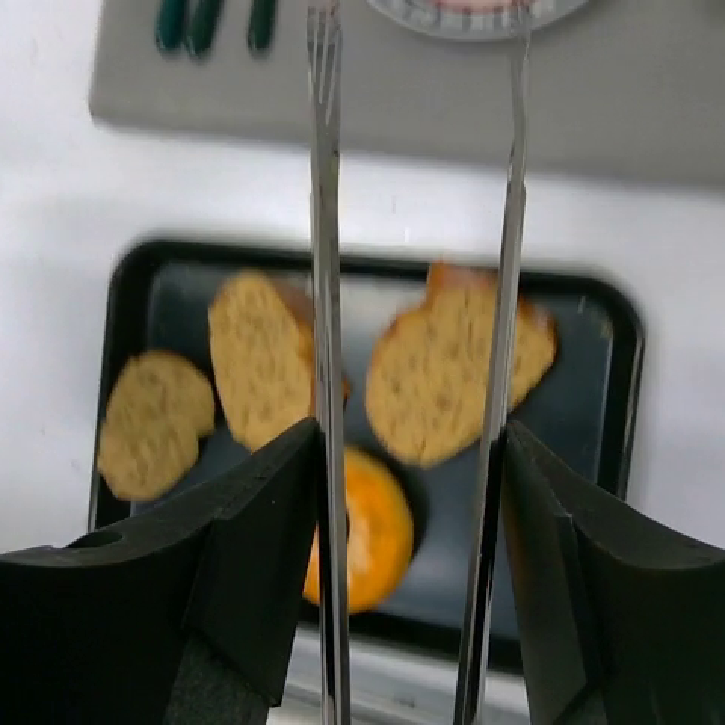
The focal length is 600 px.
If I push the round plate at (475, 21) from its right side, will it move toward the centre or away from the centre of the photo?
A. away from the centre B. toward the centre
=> B.
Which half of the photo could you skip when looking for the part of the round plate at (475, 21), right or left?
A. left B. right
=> A.
